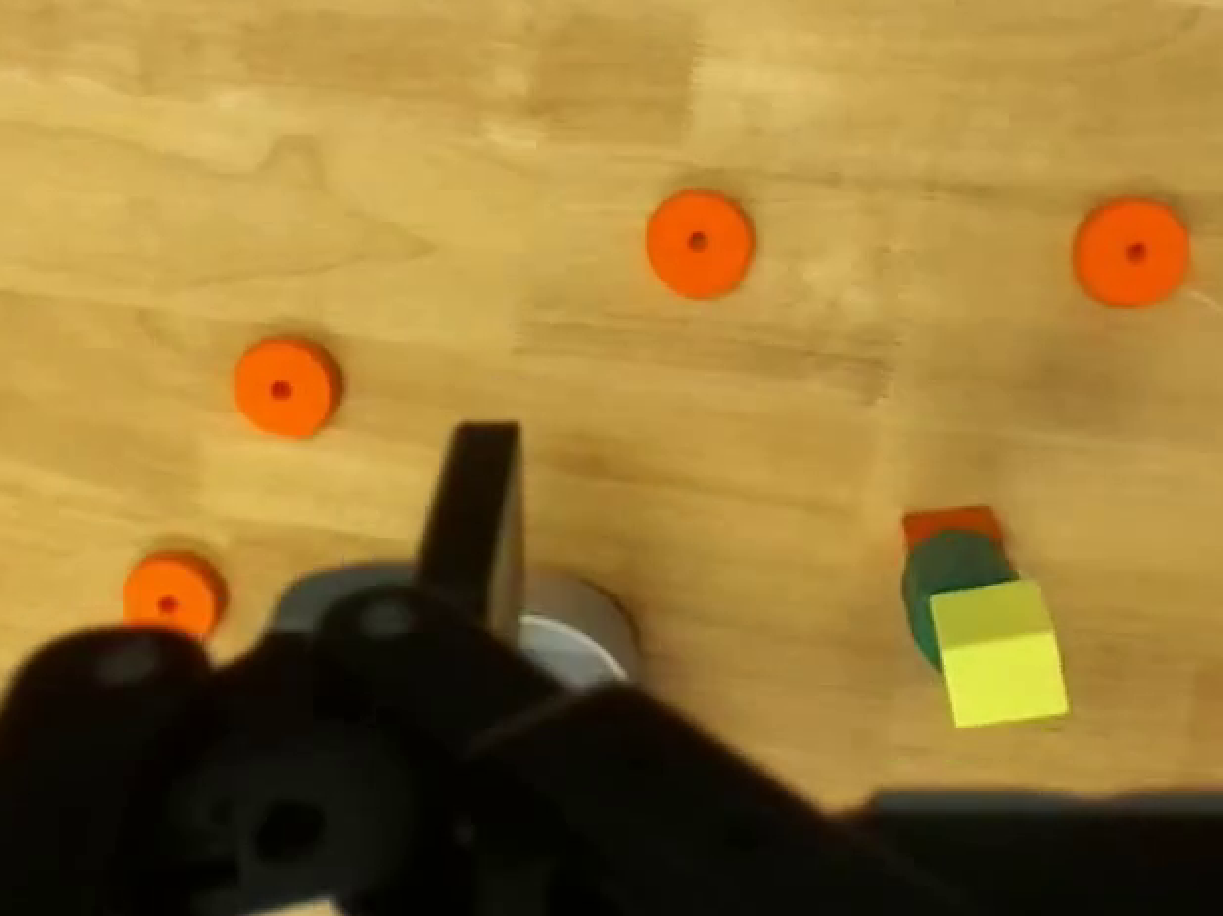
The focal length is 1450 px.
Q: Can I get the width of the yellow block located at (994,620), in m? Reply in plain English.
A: To grasp the yellow block located at (994,620), the gripper must open about 0.034 meters.
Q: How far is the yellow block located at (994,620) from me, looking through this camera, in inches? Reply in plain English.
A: The distance between the lens and the yellow block located at (994,620) is 17.5 inches.
